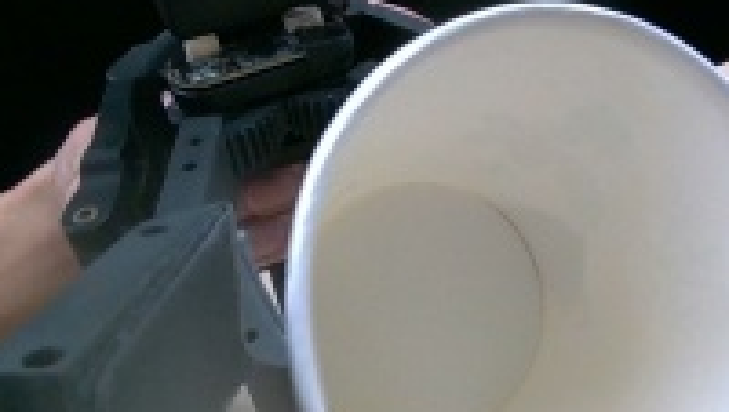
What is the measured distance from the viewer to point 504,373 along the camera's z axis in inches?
6.17

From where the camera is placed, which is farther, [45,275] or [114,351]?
[45,275]

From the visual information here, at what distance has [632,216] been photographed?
5.01 inches

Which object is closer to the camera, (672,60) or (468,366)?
(672,60)

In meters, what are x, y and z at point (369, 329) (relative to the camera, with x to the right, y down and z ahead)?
(0.002, 0.024, 0.152)

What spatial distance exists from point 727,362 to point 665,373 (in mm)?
13

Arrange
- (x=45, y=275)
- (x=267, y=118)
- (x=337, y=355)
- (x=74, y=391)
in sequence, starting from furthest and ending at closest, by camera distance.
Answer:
(x=45, y=275) → (x=267, y=118) → (x=337, y=355) → (x=74, y=391)

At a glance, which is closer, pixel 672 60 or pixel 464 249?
pixel 672 60

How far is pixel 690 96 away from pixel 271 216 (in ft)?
0.446

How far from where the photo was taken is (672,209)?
119mm

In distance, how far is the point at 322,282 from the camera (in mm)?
150

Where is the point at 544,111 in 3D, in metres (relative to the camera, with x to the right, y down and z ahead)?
(0.028, -0.015, 0.121)

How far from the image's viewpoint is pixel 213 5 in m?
0.201

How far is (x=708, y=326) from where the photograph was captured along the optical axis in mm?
117

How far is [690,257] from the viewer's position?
119 mm

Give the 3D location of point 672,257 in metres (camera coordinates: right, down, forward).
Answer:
(0.050, 0.008, 0.123)

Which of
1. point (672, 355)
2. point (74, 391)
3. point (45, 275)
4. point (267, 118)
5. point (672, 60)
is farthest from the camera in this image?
point (45, 275)

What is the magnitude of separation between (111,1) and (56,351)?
1.048m

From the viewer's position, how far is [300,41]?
0.679ft

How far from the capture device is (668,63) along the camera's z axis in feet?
0.339

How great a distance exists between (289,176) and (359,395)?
0.081 meters

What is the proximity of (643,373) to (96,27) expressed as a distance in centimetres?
101.5
